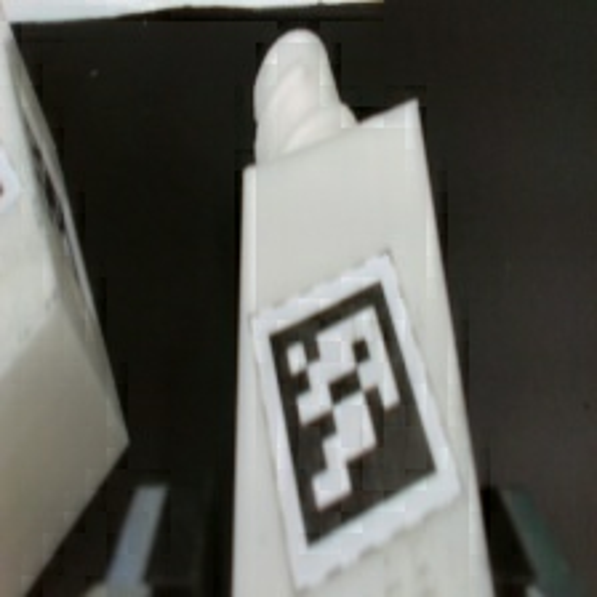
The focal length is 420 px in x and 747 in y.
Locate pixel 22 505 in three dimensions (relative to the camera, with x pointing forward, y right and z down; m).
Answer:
(0.078, -0.052, 0.022)

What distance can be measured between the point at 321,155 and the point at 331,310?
19 mm

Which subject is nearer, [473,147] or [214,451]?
[214,451]

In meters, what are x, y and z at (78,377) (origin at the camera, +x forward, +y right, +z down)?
(0.077, -0.041, 0.008)

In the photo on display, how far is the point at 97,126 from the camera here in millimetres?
128

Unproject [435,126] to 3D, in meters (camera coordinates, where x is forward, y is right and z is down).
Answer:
(0.129, 0.041, -0.029)

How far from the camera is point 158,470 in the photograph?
0.311ft

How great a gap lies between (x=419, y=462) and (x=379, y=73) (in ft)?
0.308

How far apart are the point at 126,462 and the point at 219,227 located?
1.63 inches

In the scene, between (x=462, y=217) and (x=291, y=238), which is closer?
(x=291, y=238)

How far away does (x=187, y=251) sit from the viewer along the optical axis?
4.47 inches

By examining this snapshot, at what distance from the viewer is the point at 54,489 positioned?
0.271ft

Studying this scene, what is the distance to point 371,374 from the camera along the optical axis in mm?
64

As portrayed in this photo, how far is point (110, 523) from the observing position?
9.1 cm

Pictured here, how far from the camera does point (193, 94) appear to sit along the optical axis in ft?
0.436

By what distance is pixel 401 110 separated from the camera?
0.080 m

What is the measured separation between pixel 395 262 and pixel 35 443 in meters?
0.065

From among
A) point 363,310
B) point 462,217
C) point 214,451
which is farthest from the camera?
point 462,217

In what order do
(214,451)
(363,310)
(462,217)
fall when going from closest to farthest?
1. (363,310)
2. (214,451)
3. (462,217)

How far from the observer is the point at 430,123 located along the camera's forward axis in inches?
5.09

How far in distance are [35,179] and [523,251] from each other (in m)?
0.115

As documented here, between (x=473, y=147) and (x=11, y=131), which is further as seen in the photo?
(x=473, y=147)

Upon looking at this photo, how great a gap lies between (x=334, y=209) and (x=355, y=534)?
3.2 centimetres
